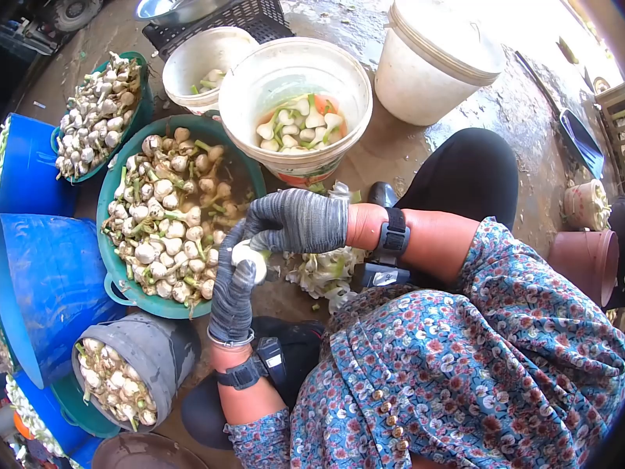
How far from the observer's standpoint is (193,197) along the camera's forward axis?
1.829 ft

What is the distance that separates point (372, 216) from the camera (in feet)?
0.880

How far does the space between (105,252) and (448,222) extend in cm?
82.1

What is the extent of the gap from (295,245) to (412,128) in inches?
25.49

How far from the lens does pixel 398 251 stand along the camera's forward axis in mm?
265

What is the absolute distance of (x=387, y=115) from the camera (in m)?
0.674

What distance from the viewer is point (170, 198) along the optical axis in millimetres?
535

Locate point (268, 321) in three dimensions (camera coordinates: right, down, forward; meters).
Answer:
(-0.127, 0.255, 0.665)

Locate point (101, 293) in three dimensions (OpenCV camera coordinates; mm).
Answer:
(-690, 192, 543)

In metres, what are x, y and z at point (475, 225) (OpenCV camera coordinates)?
(0.210, -0.012, 0.258)

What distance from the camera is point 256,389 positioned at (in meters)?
0.285

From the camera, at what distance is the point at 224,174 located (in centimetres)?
55.6

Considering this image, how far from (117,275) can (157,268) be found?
0.176 metres

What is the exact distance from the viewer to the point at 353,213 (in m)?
0.270

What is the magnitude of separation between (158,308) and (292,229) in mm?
496

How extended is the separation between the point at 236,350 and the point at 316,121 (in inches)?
22.00

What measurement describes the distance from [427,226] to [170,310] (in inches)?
23.42

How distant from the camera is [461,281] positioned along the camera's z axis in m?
0.260
